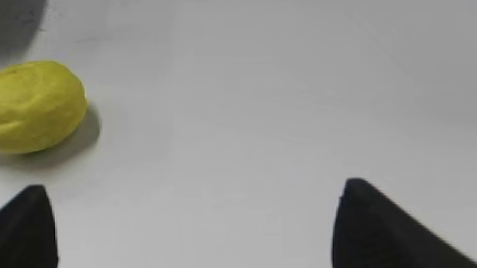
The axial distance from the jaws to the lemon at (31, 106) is 8.9 in.
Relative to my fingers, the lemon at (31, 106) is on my left.
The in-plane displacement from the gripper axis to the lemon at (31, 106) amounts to 4.1 in left and 2.7 in down.
